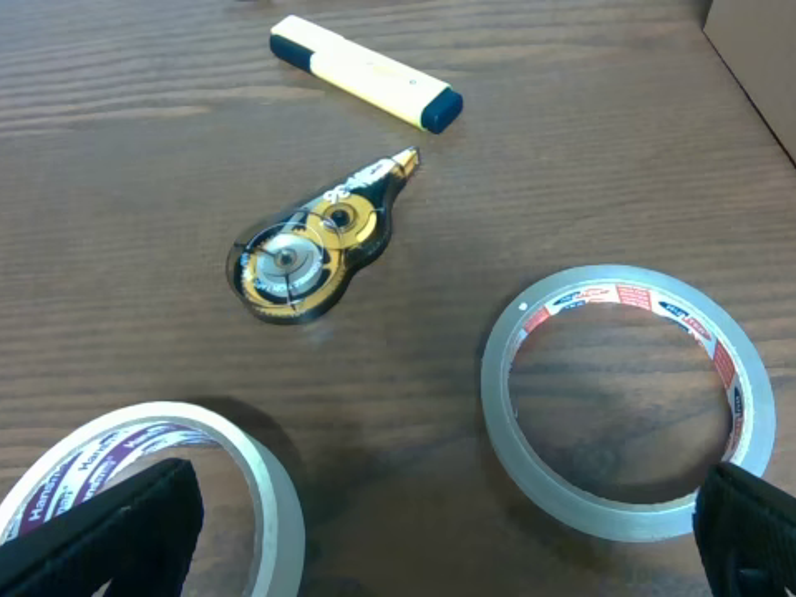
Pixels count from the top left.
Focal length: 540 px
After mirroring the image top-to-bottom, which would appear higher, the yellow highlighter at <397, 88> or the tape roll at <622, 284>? the tape roll
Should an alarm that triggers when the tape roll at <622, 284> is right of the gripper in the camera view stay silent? no
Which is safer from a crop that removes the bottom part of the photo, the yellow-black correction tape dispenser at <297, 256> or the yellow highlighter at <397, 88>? the yellow highlighter
